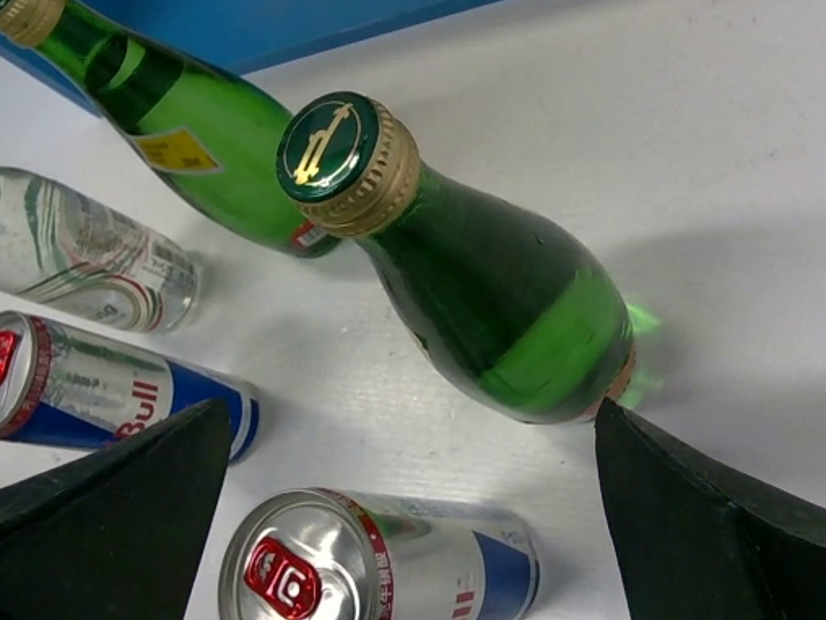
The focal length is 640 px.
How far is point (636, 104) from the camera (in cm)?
30.5
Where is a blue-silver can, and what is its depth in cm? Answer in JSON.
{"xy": [38, 379], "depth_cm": 24.8}
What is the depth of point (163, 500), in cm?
11.4
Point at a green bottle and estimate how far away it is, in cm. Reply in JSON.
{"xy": [508, 303], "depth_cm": 17.2}
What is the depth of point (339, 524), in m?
0.168
